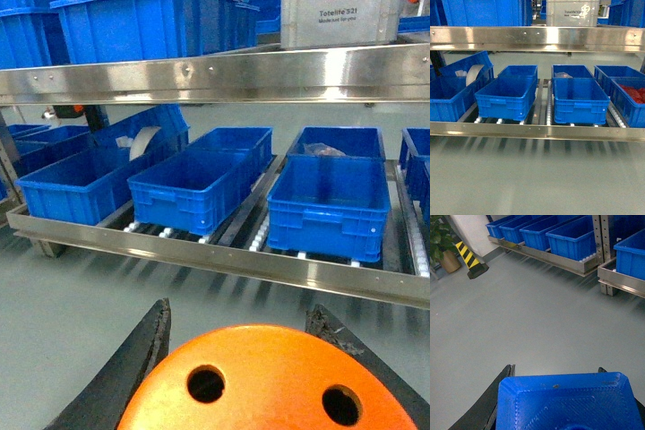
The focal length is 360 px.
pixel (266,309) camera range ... 4.5 feet
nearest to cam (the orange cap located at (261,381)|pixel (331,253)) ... the orange cap located at (261,381)
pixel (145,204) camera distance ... 4.2 feet
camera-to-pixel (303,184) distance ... 4.7 feet
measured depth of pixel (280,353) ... 0.2 feet
